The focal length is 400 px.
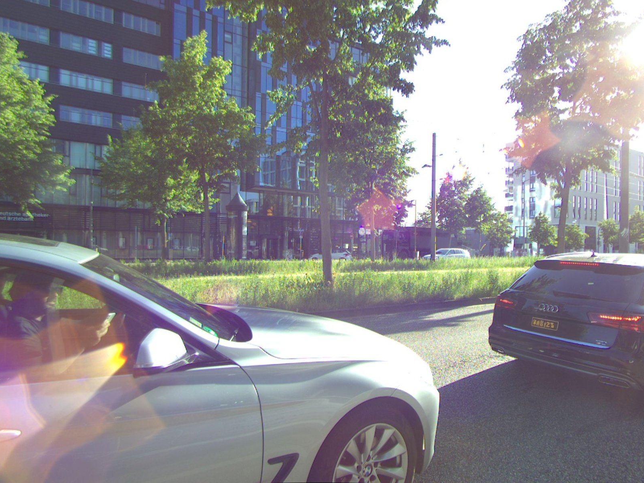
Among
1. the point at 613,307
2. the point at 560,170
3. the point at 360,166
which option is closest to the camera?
the point at 613,307

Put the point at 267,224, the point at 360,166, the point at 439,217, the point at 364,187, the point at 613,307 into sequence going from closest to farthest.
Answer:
the point at 613,307
the point at 360,166
the point at 364,187
the point at 439,217
the point at 267,224

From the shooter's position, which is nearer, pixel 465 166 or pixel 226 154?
pixel 226 154

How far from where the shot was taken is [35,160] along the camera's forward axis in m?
23.6

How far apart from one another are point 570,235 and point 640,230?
2064 cm

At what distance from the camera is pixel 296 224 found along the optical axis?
50.9 metres

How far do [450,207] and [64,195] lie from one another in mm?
38157

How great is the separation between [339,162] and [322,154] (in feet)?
40.9

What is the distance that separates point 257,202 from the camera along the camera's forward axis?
2305 inches

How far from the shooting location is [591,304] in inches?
150

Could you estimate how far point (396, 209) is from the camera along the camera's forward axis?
125ft

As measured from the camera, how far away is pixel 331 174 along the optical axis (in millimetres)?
23249

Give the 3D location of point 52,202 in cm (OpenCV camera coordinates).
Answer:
(-2496, -351, 3667)

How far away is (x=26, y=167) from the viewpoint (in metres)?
24.0

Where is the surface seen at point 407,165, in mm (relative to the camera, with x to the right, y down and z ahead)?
(4997, -4261, 23108)

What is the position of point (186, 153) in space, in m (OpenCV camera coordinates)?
(-6.11, -3.79, 17.83)

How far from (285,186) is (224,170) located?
25048 millimetres

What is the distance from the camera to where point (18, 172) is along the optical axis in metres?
23.5

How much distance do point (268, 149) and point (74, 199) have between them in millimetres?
36416

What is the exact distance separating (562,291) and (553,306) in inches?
8.5

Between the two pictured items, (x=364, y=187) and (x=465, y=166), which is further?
(x=465, y=166)

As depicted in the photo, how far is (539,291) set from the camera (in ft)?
14.3

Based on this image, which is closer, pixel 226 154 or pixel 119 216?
pixel 226 154
